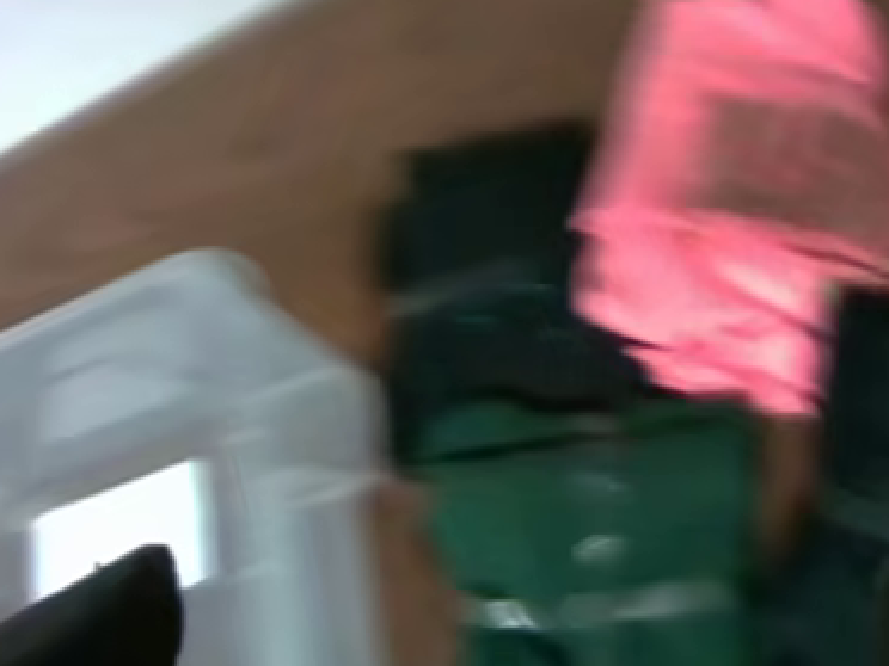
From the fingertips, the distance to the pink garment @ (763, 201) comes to 11.0 inches.
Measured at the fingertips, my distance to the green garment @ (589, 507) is 9.1 inches.
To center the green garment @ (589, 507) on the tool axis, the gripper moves 1.0 inches right and 5.1 inches down.
